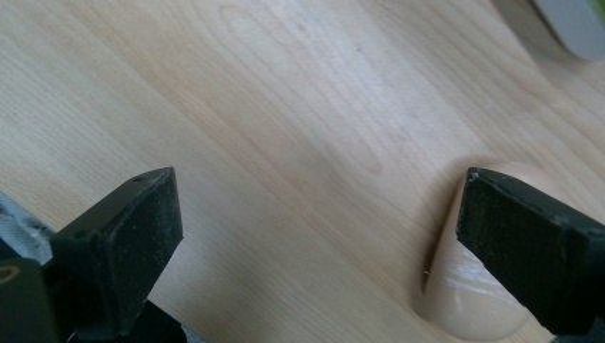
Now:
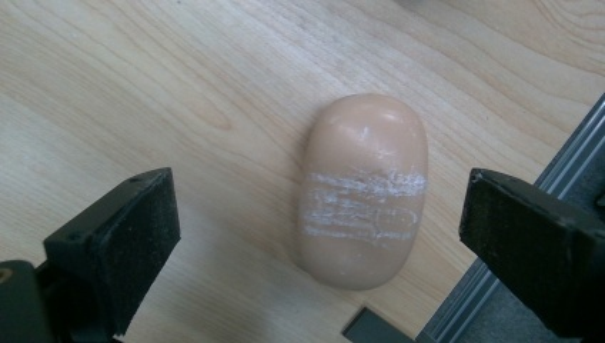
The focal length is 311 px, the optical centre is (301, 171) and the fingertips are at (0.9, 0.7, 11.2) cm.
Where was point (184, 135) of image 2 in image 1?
[336, 172]
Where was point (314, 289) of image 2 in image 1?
[424, 336]
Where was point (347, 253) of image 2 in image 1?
[484, 309]
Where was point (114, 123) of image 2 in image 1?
[274, 153]
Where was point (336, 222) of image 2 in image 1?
[479, 278]
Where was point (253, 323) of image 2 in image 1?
out of view
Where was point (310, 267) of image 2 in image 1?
[439, 317]
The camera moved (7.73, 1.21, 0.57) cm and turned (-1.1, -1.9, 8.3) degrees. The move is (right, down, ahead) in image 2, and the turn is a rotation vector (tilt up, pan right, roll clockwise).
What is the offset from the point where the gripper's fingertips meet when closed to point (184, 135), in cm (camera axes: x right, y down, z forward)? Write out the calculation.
In image 1: (336, 172)
Lens distortion: small
Corrected for the turn = (336, 172) rotated by (1.1, 1.9, -8.3) degrees = (346, 160)
Disparity in x = 346 - 184 = 162 px
Pixels from centre = 346 - 301 = 45 px
Depth = (focal length · move right - pixels from centre · move ahead) / disparity = (311 · 7.73 - 45 · 0.57) / 162 = (2404.03 - 25.65) / 162 = 2378.38 / 162 = 14.7 cm
Right of the camera = (x - centre x) · depth / focal length = (184 - 301) · 14.7 / 311 = -5.5 cm
Down from the camera = (y - centre y) · depth / focal length = (135 - 171) · 14.7 / 311 = -1.7 cm
Offset = (right, down, depth) - fingertips = (-5.5, -1.7, 14.7) - (0.9, 0.7, 11.2) = (-6.4, -2.4, 3.5) cm
Would closing now pinch that exact spot? no
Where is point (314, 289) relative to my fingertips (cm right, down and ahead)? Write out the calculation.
In image 1: (424, 336)
Lens distortion: small
Corrected for the turn = (424, 336) rotated by (1.1, 1.9, -8.3) degrees = (457, 311)
Disparity in x = 457 - 314 = 143 px
Pixels from centre = 457 - 301 = 156 px
Depth = (focal length · move right - pixels from centre · move ahead) / disparity = (311 · 7.73 - 156 · 0.57) / 143 = (2404.03 - 88.92) / 143 = 2315.11 / 143 = 16.2 cm
Right of the camera = (x - centre x) · depth / focal length = (314 - 301) · 16.2 / 311 = 0.7 cm
Down from the camera = (y - centre y) · depth / focal length = (289 - 171) · 16.2 / 311 = 6.1 cm
Offset = (right, down, depth) - fingertips = (0.7, 6.1, 16.2) - (0.9, 0.7, 11.2) = (-0.2, 5.4, 5.0) cm
Would closing now pinch that exact spot? no
